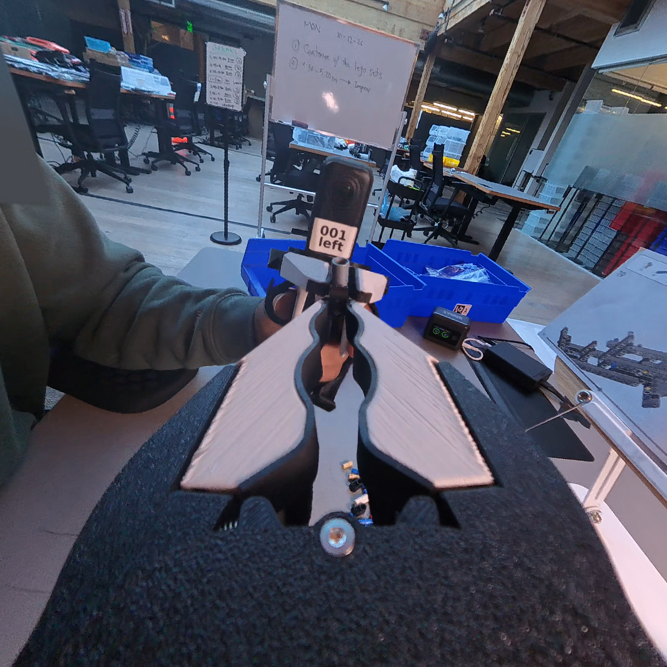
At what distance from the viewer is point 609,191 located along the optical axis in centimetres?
418.1

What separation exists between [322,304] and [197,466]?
7.6 cm

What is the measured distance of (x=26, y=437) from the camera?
1.038 ft

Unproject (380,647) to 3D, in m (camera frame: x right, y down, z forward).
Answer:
(0.006, 0.041, 0.041)

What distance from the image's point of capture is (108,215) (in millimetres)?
2631

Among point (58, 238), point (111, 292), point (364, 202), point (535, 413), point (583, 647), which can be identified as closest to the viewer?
point (583, 647)

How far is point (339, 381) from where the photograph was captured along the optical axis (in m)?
0.27

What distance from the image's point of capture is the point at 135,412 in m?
0.37

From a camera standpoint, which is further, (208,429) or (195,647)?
(208,429)

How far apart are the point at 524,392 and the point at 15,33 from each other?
6835mm

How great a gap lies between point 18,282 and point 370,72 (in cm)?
250.1

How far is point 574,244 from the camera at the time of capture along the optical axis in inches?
188.55

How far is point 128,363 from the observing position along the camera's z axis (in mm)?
379

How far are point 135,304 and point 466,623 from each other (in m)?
0.41

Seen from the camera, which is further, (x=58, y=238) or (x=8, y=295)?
(x=58, y=238)

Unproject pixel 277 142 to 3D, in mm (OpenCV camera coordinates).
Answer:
(-495, -1722, 2867)

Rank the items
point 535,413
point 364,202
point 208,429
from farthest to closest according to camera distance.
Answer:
point 535,413 → point 364,202 → point 208,429

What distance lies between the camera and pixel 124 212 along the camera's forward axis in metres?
2.75

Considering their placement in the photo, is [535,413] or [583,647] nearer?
[583,647]

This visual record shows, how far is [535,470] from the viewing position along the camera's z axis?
0.07m

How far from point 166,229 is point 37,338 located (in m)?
2.67

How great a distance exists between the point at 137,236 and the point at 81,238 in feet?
8.20

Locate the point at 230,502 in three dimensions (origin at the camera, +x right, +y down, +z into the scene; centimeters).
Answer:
(-2.0, 3.3, 6.1)
